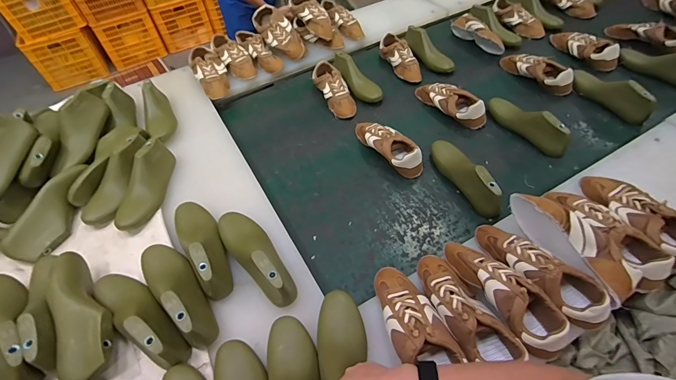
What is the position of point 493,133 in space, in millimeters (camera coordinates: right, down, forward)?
(452, -163, 997)

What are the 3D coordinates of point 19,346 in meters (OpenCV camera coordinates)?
(-0.530, 0.260, 0.568)

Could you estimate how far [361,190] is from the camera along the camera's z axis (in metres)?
0.883

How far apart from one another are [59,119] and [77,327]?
59.9cm

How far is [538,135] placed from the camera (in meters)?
0.929

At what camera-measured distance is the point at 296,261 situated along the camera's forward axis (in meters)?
0.717

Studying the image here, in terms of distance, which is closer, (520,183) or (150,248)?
(150,248)

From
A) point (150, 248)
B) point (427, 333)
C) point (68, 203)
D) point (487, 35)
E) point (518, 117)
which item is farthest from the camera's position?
point (487, 35)

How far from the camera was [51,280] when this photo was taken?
2.117 feet

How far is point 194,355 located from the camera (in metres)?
0.614

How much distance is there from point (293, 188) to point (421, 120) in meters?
0.448

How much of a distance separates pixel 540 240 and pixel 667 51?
1.039 meters

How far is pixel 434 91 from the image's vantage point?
1.049 meters

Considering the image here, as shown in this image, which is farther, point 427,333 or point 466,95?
point 466,95

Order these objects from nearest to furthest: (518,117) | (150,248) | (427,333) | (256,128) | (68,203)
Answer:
(427,333)
(150,248)
(68,203)
(518,117)
(256,128)

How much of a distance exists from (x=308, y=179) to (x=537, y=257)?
0.556 m

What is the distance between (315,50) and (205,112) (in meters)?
0.453

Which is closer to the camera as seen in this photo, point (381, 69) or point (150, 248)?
point (150, 248)

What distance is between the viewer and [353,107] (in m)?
1.087

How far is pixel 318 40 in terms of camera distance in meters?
1.272

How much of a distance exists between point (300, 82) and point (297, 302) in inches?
32.34

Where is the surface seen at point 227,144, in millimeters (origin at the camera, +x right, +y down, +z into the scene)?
(-314, -130, 970)

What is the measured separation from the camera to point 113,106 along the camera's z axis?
100.4 cm
